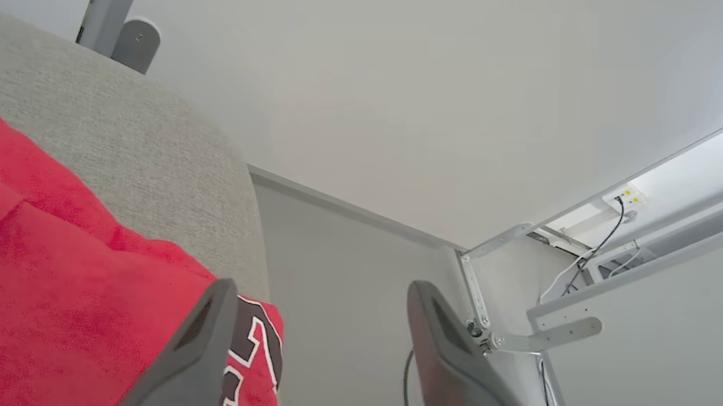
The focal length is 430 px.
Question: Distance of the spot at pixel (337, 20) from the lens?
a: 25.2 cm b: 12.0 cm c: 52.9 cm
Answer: c

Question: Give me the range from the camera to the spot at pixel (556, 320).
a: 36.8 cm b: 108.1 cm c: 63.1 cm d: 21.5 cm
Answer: b

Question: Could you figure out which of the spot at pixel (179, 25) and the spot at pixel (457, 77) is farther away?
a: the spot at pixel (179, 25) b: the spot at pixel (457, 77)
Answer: b

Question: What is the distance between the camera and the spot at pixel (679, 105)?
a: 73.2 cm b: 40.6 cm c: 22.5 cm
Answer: a

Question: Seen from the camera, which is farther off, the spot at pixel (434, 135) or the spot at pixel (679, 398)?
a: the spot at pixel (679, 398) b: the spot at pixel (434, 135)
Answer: a

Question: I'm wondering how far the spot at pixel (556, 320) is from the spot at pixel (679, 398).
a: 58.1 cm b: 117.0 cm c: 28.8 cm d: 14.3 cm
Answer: c

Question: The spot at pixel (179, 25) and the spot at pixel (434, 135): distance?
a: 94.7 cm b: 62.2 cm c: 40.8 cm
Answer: c

